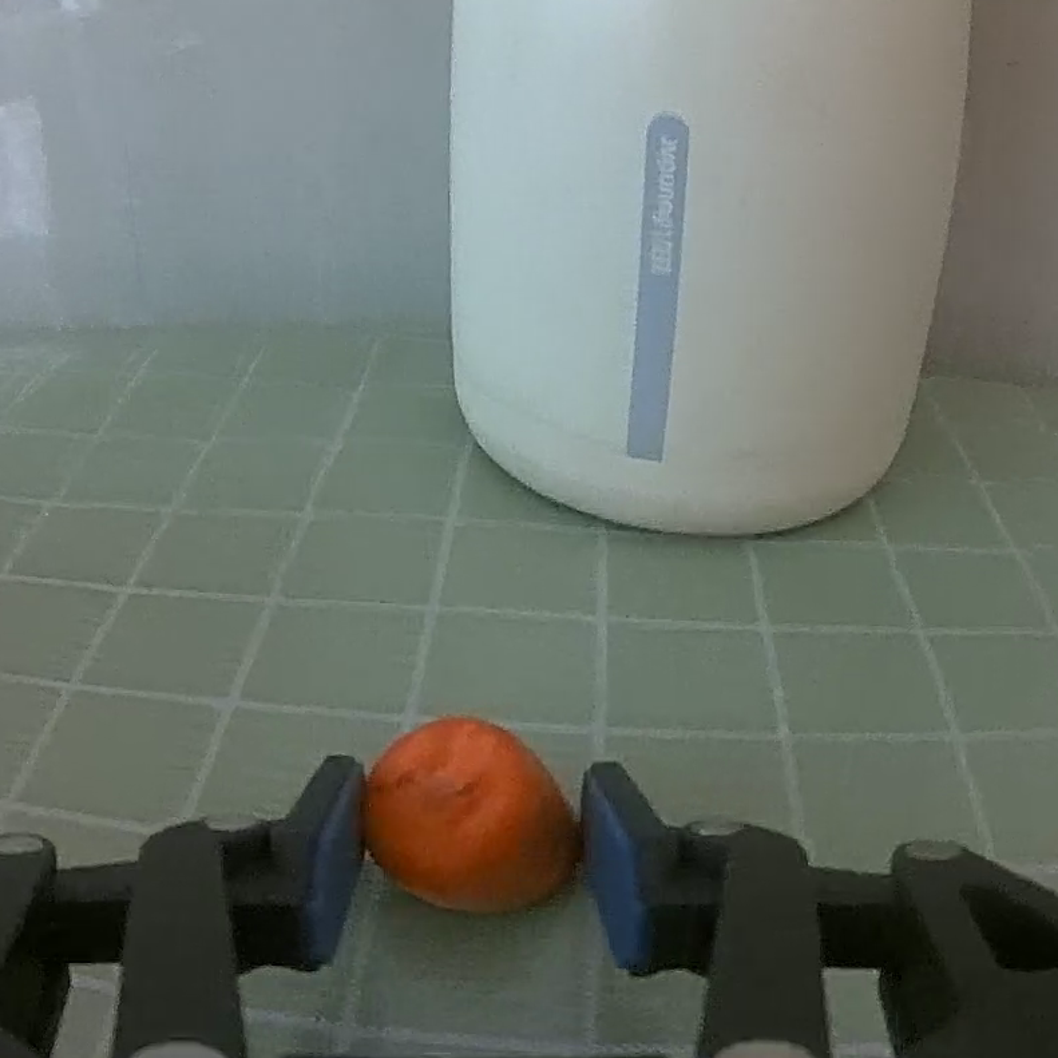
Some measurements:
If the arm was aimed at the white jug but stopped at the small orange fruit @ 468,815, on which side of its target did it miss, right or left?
left
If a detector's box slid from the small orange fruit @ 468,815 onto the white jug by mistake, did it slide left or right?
right
